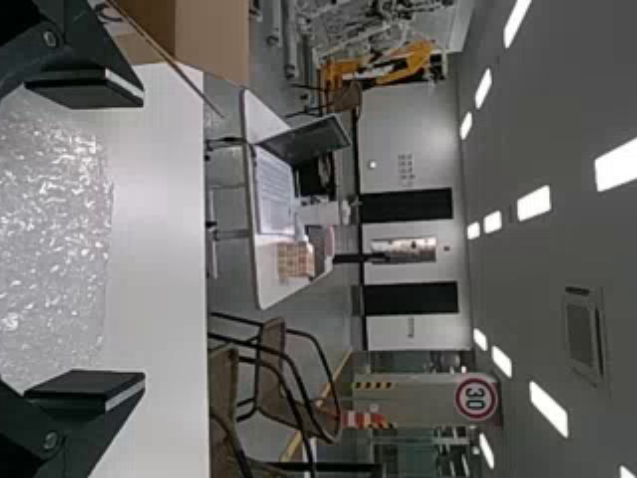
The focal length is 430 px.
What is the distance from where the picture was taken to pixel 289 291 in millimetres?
1452

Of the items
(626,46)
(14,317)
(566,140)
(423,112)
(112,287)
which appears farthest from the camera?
(423,112)

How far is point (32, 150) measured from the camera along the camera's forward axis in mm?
318

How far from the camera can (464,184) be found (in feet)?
29.490

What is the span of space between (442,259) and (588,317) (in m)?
5.875

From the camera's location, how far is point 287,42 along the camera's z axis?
4315 millimetres

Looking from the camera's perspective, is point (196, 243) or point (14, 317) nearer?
point (14, 317)

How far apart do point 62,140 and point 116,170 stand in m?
0.104

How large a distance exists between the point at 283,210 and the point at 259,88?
2.467m

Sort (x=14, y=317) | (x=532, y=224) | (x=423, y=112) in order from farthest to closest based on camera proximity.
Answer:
(x=423, y=112) → (x=532, y=224) → (x=14, y=317)

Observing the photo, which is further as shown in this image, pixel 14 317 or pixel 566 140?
pixel 566 140

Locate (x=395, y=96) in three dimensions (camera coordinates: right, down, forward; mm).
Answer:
(1648, -3044, 9144)

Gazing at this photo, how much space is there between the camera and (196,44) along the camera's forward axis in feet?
1.109

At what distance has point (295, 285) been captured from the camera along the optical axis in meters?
1.525

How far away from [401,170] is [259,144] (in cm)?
843.2

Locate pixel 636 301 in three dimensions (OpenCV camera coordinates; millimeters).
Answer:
(2245, 445, 2917)

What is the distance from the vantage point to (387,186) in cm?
937.4

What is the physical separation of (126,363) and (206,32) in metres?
0.325

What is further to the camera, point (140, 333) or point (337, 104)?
point (337, 104)

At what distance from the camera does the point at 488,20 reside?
6.644 metres

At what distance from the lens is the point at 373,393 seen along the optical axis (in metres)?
7.809

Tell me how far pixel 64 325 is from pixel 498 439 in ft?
28.610

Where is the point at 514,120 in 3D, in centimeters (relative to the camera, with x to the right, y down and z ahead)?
(264.8, -159.9, 567.1)
